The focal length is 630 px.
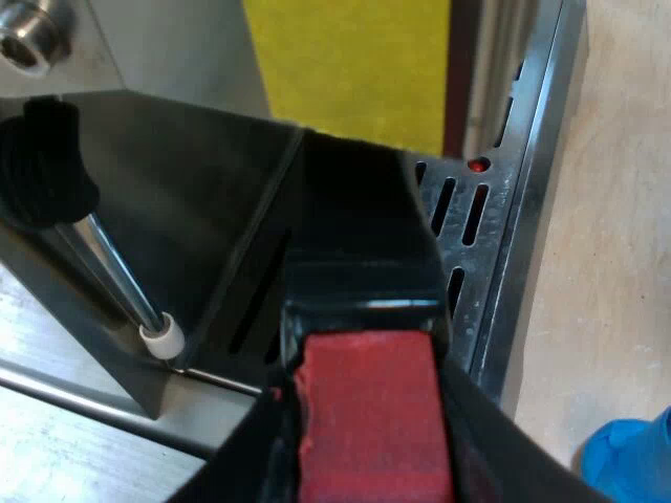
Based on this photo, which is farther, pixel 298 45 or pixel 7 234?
pixel 7 234

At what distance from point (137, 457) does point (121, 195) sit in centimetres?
10.6

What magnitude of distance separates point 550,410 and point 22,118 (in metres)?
0.247

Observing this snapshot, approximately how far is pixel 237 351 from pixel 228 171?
0.074 m

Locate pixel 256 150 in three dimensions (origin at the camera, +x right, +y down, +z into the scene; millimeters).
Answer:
(-39, -53, 285)

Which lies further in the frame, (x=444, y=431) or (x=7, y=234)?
(x=7, y=234)

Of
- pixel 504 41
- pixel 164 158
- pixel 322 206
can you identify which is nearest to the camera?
pixel 504 41

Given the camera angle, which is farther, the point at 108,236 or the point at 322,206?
the point at 108,236

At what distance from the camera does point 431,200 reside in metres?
0.297

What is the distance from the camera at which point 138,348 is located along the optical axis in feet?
0.750

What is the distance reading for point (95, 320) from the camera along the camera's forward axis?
205mm

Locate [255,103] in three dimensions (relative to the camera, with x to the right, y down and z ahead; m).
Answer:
(-0.012, -0.023, 0.090)

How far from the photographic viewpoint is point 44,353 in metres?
0.267

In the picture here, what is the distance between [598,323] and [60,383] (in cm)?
24.9

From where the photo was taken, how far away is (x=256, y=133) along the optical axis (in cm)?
28.0

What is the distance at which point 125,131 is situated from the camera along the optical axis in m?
0.188

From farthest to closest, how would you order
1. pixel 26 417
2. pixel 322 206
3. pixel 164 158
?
pixel 26 417, pixel 164 158, pixel 322 206

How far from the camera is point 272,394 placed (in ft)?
0.329

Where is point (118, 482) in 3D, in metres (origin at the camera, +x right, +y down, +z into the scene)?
(-0.083, 0.079, 0.237)

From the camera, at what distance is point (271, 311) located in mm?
267

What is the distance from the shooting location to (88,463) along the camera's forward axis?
0.241 meters

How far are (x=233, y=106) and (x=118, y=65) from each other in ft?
0.057

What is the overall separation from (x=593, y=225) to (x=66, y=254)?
10.87 inches
